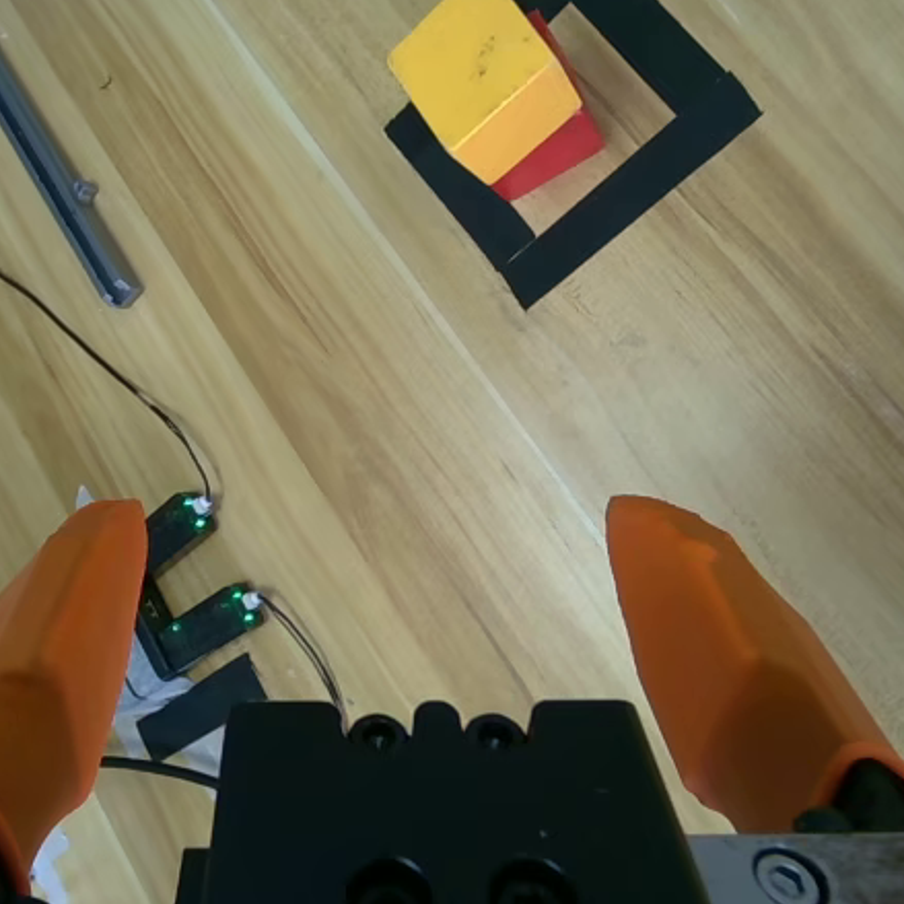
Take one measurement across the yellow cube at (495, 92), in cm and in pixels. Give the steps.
Real span ≈ 5.1 cm
Edge pixels: (430, 14), (538, 144)
Apparent span = sqrt((538 - 430)^2 + (144 - 14)^2) = 169 px
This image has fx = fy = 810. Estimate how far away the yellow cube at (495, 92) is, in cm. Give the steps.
Distance from the camera = focal length * real span / apparent span = 810 * 5.1 / 169 = 24.4 cm
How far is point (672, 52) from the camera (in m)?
0.284
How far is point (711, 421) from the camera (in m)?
0.285
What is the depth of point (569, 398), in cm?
30.9
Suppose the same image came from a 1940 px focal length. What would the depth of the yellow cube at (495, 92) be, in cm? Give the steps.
Distance from the camera = focal length * real span / apparent span = 1940 * 5.1 / 169 = 58.5 cm
